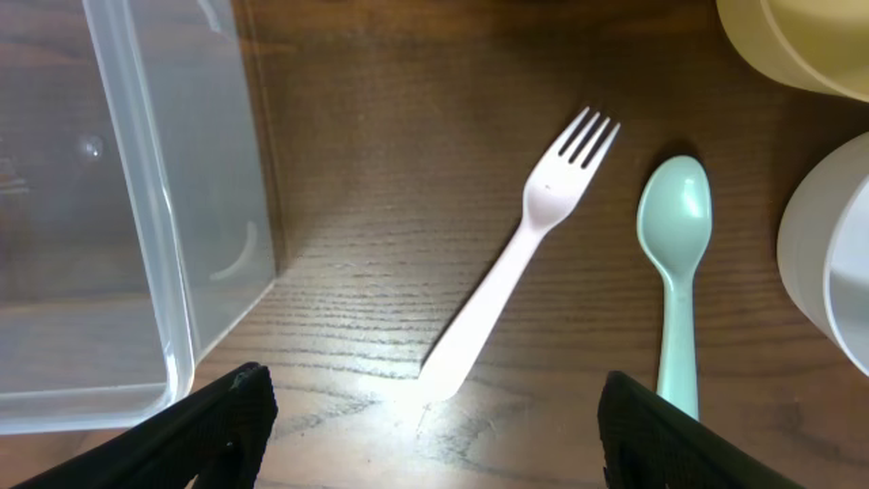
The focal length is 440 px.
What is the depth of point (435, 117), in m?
0.21
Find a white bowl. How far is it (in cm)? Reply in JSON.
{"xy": [824, 222], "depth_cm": 16.9}
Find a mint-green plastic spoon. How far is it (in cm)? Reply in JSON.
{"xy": [674, 216], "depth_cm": 19.9}
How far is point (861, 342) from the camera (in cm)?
19.2
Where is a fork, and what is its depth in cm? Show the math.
Pixel: (562, 174)
Edge pixels: (425, 398), (600, 113)
Apparent size = sqrt((600 - 425)**2 + (398 - 113)**2) = 334 px
Physical size ~ 16.8 cm
Distance from the camera = focal length * physical size / apparent size = 440 * 16.8 / 334 = 22.1 cm
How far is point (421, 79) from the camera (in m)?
0.20
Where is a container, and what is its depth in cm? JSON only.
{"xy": [83, 127], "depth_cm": 21.7}
